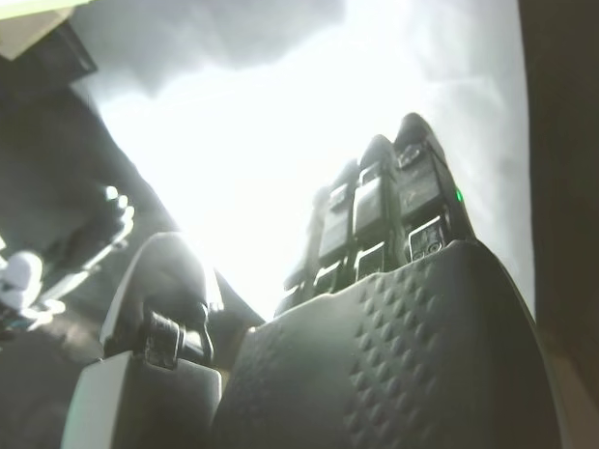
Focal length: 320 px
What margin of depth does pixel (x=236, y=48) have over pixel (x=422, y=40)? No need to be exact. Just about 129 millimetres.
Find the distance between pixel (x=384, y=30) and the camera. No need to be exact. Estimated at 281 millimetres.
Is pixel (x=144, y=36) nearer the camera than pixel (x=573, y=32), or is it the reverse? Pretty sure it's pixel (x=573, y=32).
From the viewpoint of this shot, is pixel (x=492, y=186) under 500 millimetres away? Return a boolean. True
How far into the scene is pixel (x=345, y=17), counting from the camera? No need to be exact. About 299 millimetres from the camera.
